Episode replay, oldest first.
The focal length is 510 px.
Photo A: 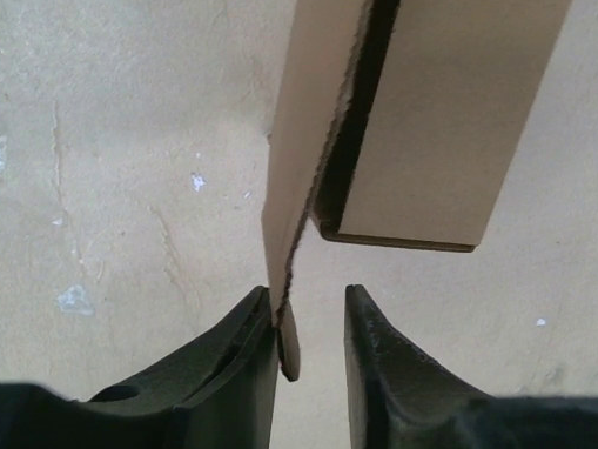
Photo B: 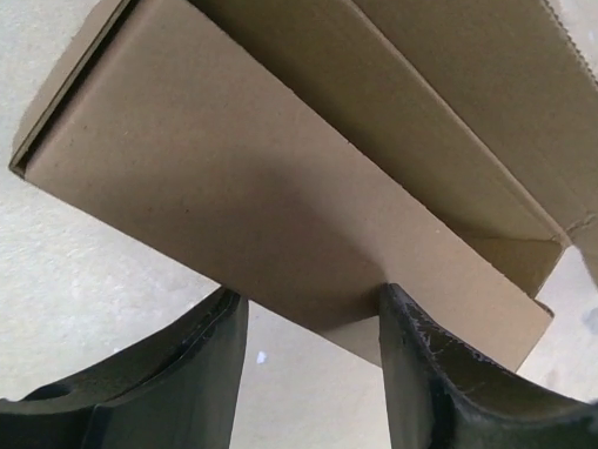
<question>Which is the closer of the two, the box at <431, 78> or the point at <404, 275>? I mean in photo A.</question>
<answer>The box at <431, 78>.</answer>
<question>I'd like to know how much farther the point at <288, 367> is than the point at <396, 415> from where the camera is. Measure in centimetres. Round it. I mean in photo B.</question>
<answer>15 centimeters.</answer>
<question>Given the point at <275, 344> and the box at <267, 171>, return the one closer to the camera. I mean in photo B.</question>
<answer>The box at <267, 171>.</answer>
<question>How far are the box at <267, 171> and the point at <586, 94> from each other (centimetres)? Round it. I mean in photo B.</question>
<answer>8 centimeters.</answer>
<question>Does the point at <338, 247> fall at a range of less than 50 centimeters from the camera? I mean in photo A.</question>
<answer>Yes.</answer>
